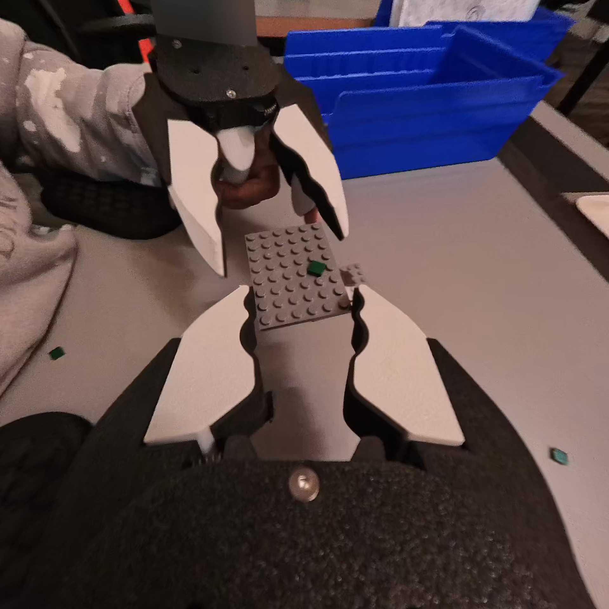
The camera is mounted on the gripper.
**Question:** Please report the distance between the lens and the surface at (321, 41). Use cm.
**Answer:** 37.1

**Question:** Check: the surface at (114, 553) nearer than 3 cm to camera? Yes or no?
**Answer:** no

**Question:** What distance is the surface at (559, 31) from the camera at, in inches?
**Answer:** 17.7

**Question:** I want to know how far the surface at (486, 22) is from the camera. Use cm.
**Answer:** 41.8

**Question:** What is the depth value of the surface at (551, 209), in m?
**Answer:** 0.327

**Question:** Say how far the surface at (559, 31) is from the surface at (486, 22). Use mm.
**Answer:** 155

